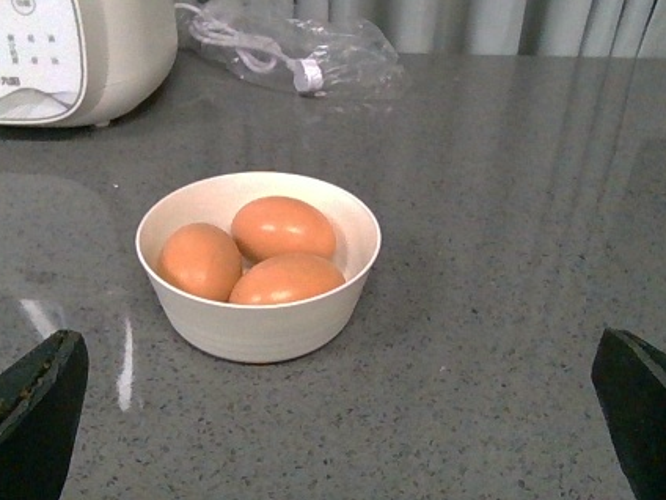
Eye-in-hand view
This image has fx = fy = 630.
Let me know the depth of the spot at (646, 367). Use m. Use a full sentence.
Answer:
From the viewpoint of this photo, the spot at (646, 367) is 0.093 m away.
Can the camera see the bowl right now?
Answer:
yes
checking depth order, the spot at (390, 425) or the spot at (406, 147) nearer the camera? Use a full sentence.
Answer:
Between the spot at (390, 425) and the spot at (406, 147), the one that comes first in depth is the spot at (390, 425).
